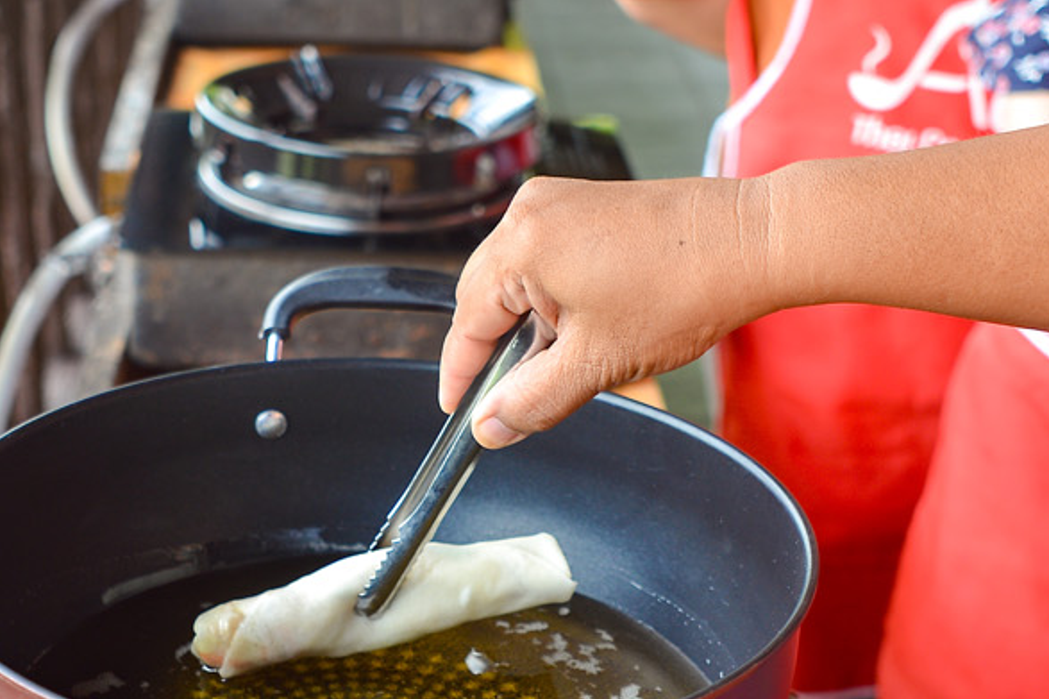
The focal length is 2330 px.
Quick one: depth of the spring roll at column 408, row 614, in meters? 0.841 m.
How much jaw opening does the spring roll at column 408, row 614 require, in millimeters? 34 mm.
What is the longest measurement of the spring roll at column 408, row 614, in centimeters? 13.8 cm.
